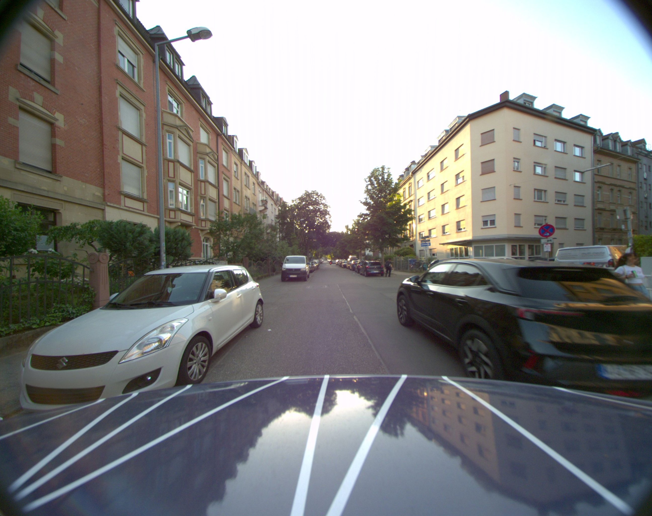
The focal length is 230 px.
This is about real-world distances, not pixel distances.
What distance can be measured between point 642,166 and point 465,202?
3146 cm

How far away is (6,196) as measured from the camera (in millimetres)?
8126

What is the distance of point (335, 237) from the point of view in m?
40.9

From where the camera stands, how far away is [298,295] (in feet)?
35.1

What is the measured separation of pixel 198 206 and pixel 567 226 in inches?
1542

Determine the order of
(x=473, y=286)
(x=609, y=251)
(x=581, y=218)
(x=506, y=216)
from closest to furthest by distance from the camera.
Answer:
(x=473, y=286)
(x=609, y=251)
(x=506, y=216)
(x=581, y=218)

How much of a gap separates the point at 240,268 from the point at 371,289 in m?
8.69

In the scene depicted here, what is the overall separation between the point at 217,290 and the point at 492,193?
27538mm

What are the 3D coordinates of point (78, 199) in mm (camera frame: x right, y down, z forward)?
(-11438, -2814, 10531)

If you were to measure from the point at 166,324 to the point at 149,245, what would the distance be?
585cm

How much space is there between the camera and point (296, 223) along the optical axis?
140 ft

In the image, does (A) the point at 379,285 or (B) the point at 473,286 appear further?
(A) the point at 379,285

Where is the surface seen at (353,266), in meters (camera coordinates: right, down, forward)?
(3.53, 0.81, 30.85)

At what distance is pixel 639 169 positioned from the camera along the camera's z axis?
32389 mm

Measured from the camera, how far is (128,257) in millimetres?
6286

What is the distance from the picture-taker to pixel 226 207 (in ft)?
85.5

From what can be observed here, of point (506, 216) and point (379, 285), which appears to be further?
point (506, 216)

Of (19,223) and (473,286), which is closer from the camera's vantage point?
(473,286)

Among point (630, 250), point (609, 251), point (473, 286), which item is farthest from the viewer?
point (609, 251)

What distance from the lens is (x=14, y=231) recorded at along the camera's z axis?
3.88 metres

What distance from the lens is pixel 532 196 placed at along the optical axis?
23644mm

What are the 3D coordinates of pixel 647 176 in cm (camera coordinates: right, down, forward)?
(4649, -1215, 3329)

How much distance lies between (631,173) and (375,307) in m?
48.9
